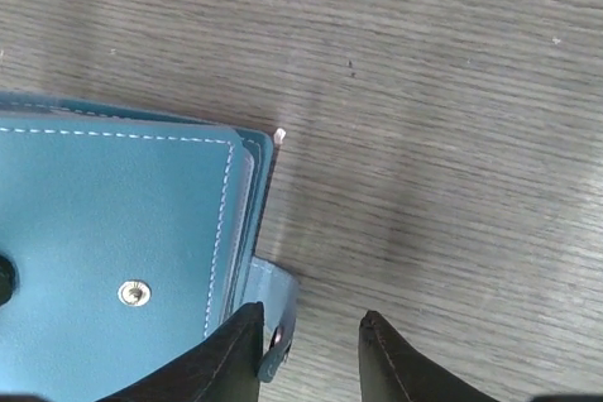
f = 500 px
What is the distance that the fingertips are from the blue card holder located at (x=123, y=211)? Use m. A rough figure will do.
Distance from the fingertips to the blue card holder: 0.06 m.
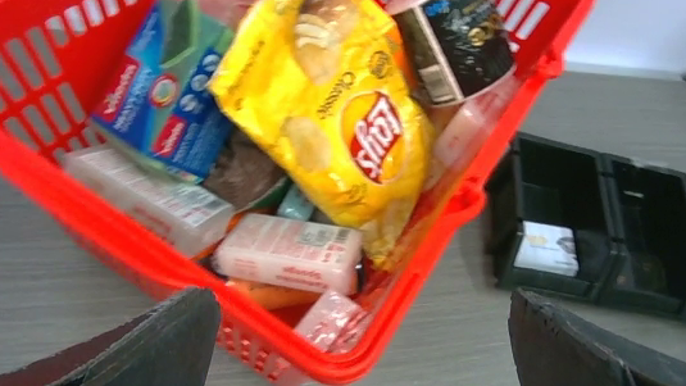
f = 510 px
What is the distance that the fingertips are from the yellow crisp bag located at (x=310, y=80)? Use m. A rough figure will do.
Distance from the fingertips to the yellow crisp bag: 0.30 m.
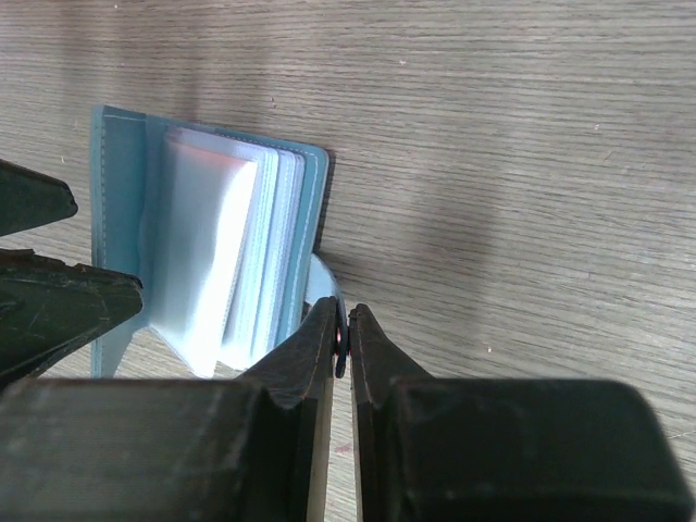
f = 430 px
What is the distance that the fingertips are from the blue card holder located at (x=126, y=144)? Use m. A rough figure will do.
Distance from the fingertips to the blue card holder: 0.11 m.
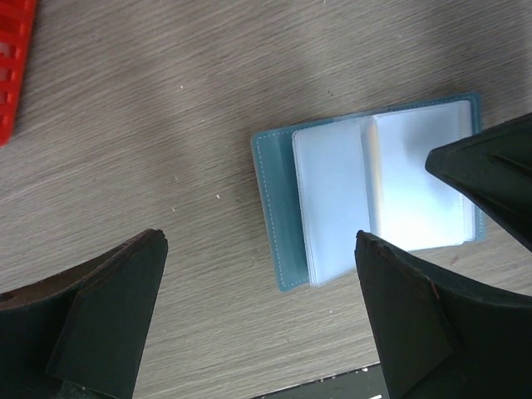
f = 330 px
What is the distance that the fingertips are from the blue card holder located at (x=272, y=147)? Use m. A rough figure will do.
Distance from the fingertips to the blue card holder: 0.07 m.
